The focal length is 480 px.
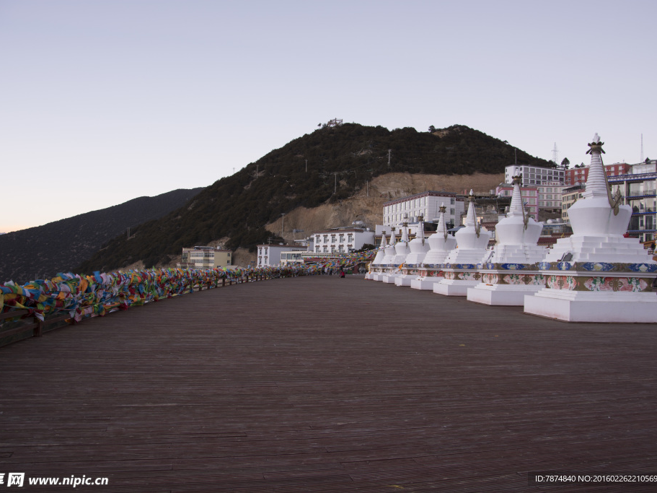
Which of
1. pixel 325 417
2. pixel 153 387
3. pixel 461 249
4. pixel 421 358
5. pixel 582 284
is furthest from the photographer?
pixel 461 249

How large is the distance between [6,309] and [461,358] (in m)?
6.16

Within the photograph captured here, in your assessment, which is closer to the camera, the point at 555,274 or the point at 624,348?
the point at 624,348

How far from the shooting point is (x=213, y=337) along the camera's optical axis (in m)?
7.59

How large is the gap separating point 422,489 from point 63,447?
2279mm

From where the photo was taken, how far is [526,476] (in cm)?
283

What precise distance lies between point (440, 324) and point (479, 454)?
6.39m

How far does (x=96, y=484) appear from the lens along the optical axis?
2.66 m

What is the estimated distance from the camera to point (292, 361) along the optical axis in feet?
18.9

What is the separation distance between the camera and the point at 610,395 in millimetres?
4459

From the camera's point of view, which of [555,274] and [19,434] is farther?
[555,274]

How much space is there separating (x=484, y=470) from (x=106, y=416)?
2767mm

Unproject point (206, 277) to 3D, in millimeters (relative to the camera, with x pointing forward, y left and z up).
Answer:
(21930, 5631, -1439)

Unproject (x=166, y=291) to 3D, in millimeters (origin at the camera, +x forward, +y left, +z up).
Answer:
(15954, 5433, -1533)

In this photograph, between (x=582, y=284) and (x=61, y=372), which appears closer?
(x=61, y=372)

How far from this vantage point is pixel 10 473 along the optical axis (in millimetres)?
2745

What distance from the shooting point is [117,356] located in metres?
5.94

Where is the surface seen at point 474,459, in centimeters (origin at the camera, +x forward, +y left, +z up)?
(302, -93, -135)

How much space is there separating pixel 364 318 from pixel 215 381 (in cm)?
584

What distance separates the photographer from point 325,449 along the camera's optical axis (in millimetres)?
3107

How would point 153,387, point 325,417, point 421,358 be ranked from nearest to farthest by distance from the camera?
point 325,417, point 153,387, point 421,358

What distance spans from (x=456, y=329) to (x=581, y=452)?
5.56 m

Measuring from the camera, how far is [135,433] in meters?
3.32
